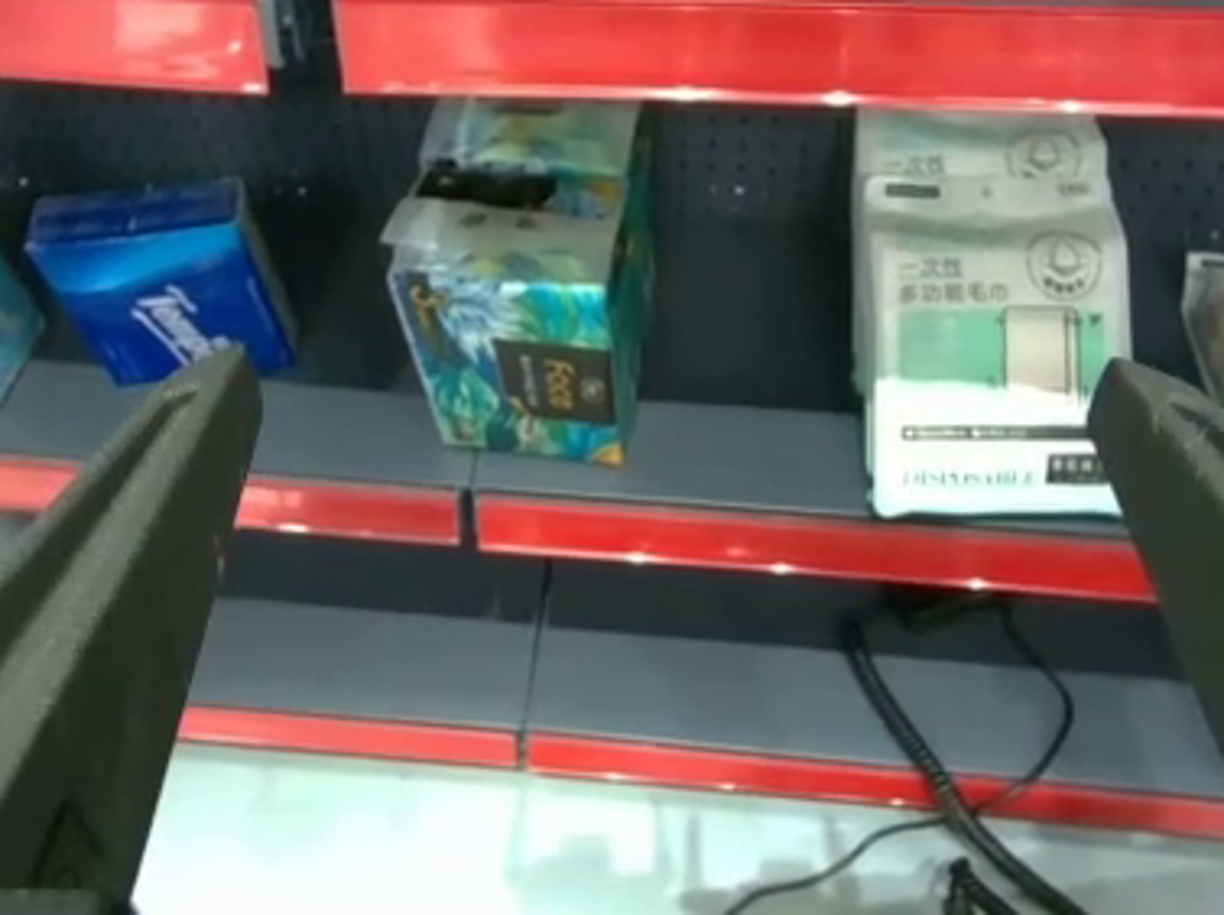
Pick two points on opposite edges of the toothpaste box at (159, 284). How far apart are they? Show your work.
Physical span ~ 14.8 cm
Opposite edges: (58, 296), (274, 272)
Span in the image = sqrt((274 - 58)**2 + (296 - 272)**2) = 217 px
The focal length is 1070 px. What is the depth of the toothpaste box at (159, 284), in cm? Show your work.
Distance from the camera = focal length * physical span / span in the image = 1070 * 14.8 / 217 = 73.0 cm
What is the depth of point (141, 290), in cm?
74.5
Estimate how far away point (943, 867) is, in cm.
107.7
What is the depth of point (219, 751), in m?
1.186
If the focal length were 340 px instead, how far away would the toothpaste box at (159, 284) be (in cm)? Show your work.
Distance from the camera = focal length * physical span / span in the image = 340 * 14.8 / 217 = 23.2 cm
